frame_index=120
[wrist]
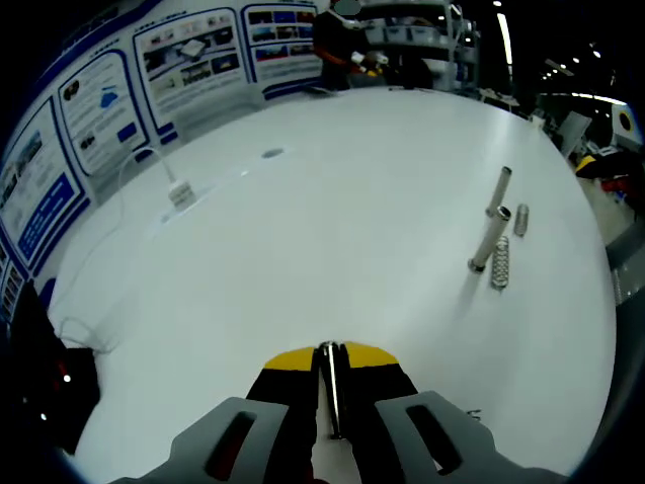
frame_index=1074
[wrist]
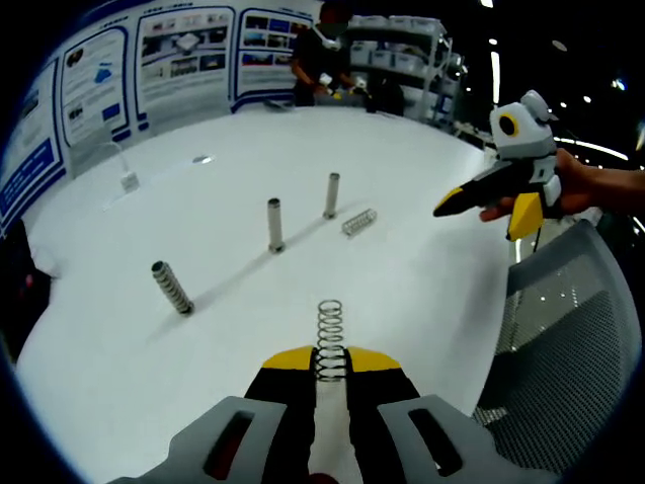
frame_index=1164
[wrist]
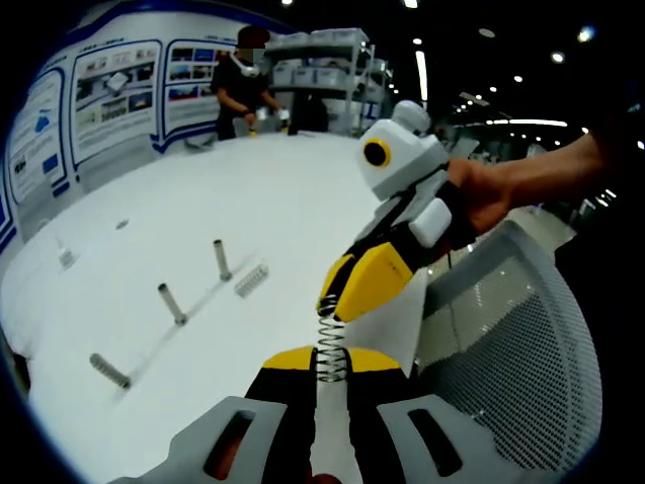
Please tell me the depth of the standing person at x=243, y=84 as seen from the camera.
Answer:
1.08 m
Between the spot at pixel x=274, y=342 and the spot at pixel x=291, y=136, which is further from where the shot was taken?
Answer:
the spot at pixel x=291, y=136
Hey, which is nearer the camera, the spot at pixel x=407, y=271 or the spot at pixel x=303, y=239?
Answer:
the spot at pixel x=407, y=271
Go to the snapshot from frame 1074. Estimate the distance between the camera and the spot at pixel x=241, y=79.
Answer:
1.60 m
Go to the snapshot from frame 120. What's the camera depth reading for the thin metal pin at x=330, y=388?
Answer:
0.09 m
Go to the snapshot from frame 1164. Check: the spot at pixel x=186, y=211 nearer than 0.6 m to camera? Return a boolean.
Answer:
true
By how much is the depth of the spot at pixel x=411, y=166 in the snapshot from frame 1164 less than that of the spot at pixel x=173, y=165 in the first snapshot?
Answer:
0.31 m
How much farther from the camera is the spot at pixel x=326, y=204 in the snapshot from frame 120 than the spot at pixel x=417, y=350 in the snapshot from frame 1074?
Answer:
0.07 m
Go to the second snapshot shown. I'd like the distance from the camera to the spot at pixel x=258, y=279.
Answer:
0.19 m
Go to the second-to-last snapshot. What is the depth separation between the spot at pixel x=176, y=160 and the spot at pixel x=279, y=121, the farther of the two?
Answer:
0.33 m
